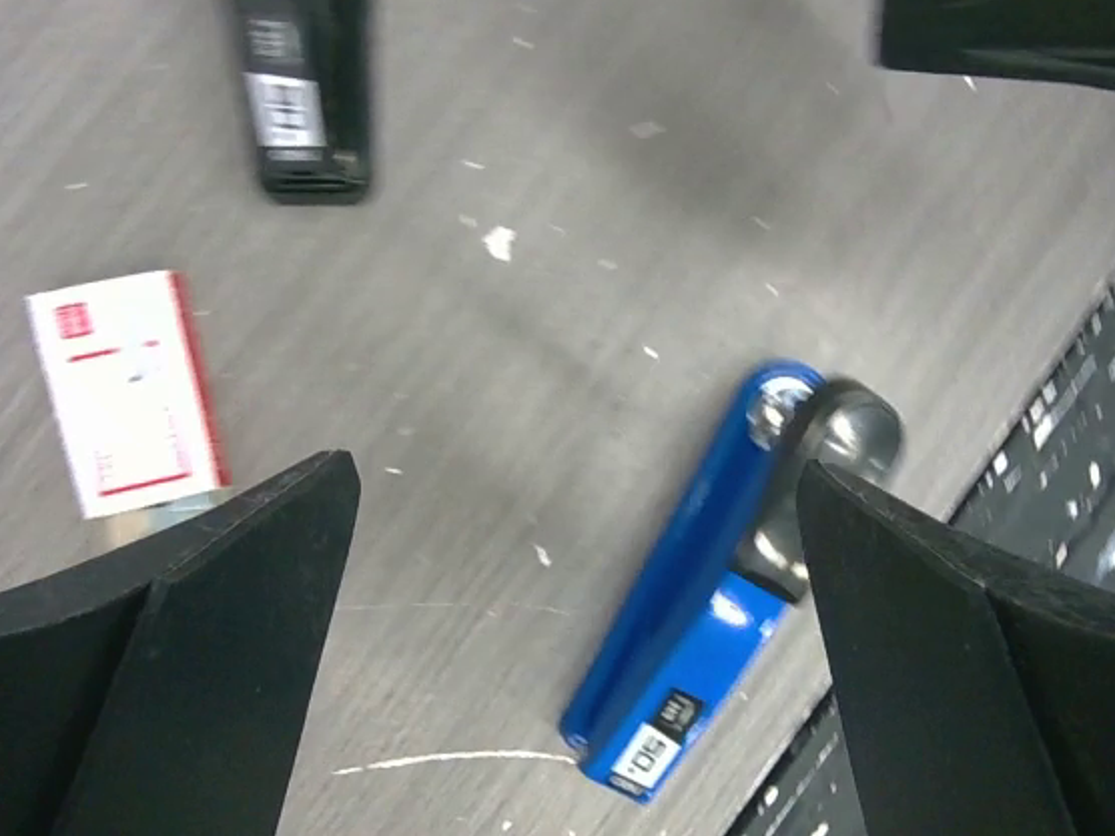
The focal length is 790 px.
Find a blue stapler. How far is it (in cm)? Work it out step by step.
Location: (716, 584)
Edges: (581, 769), (849, 379)
Span in pixels = sqrt((849 - 581)^2 + (769 - 379)^2) = 473 px
Physical span: about 14.5 cm
Depth = focal length * physical span / span in pixels = 790 * 14.5 / 473 = 24.2 cm
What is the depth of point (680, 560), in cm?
26.6
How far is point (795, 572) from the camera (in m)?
0.224
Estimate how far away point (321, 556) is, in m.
0.129
